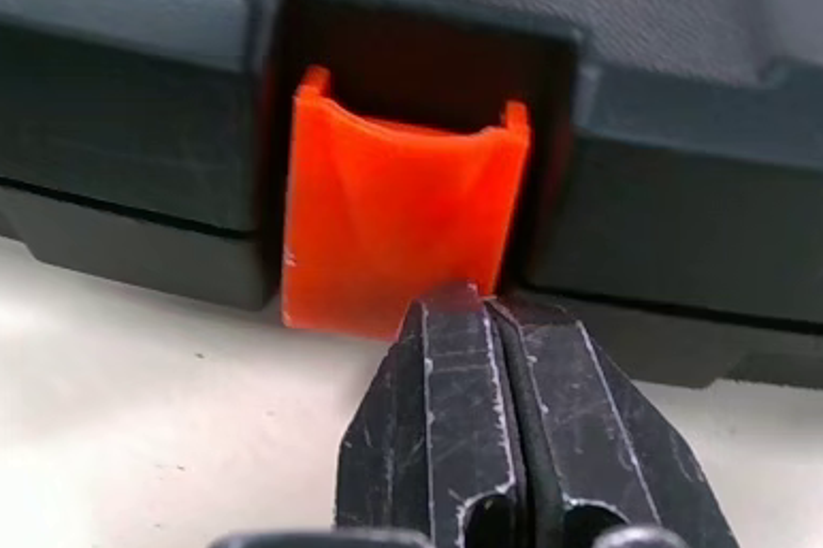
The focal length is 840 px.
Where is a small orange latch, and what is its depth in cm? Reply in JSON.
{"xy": [397, 207], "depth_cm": 9.7}
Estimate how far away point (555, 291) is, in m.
0.11
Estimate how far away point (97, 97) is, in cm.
9.5
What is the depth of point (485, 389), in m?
0.07
